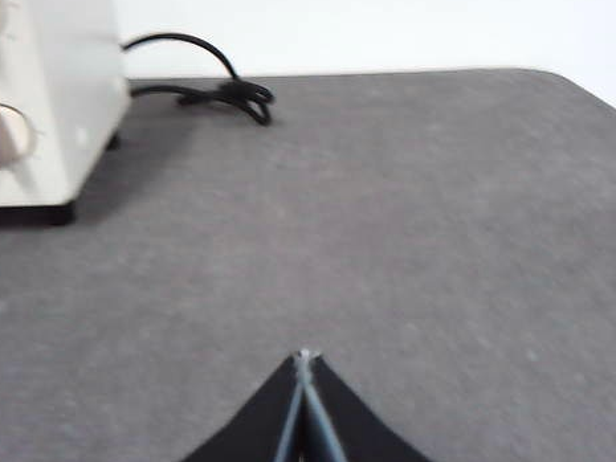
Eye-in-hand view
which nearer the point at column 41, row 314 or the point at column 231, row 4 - The point at column 41, row 314
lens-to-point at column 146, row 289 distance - 368 mm
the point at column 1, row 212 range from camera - 450 mm
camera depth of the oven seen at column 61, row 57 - 397 mm
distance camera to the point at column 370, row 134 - 603 mm
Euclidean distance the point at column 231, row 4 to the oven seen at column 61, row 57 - 383 mm
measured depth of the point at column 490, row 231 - 436 mm
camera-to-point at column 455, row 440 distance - 271 mm
